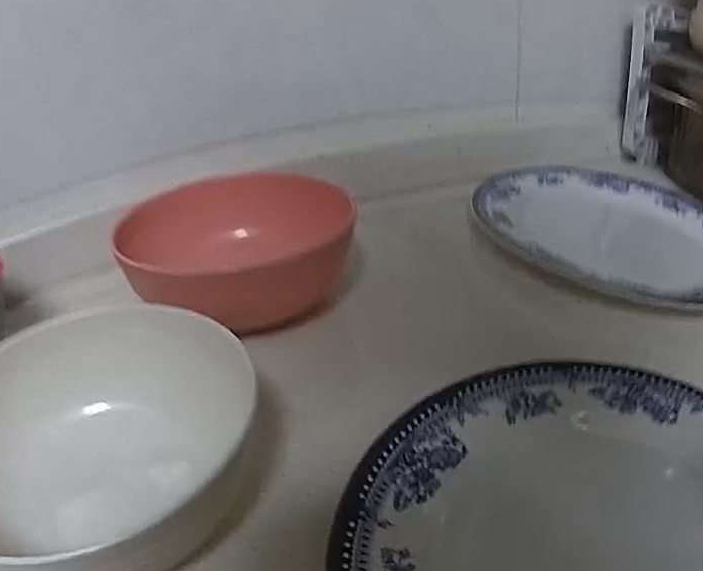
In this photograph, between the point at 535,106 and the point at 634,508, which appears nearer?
the point at 634,508

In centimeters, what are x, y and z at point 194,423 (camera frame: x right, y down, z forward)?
(-6.0, 5.2, 22.6)

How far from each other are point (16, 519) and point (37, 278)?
0.196 metres

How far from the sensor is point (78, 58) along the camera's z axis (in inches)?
12.84

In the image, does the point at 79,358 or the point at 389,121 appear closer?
the point at 79,358

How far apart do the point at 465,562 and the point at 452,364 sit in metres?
0.110

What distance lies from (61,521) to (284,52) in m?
0.313

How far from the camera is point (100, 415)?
0.231 meters

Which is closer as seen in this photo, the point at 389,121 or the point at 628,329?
the point at 628,329

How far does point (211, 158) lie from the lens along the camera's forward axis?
0.392 meters

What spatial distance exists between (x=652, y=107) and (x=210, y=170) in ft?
1.328

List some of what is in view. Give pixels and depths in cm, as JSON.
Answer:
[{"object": "pink bowl", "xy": [236, 247], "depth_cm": 34.8}, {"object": "white bowl", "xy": [85, 443], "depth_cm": 22.9}, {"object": "smaller blue-rimmed plate", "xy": [617, 242], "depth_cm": 39.7}]

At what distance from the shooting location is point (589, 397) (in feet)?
0.804

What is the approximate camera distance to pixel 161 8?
1.107ft

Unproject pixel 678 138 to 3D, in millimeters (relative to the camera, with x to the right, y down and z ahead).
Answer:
(295, -151, 499)

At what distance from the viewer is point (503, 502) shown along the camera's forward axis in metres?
0.208

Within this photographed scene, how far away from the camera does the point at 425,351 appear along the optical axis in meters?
0.289

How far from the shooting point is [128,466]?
8.82 inches
